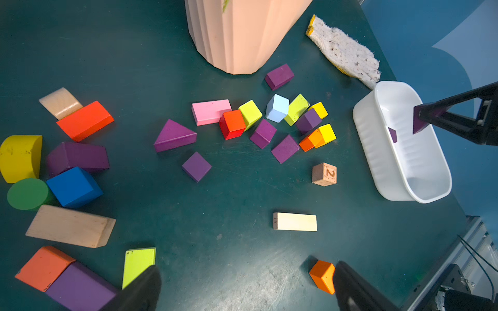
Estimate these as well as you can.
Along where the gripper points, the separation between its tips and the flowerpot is 8.8 inches.
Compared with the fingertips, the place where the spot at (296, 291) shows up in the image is lower.
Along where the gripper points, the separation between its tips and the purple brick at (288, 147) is 8.7 inches.
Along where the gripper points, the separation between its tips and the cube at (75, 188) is 3.6 inches.
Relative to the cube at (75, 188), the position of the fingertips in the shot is lower.
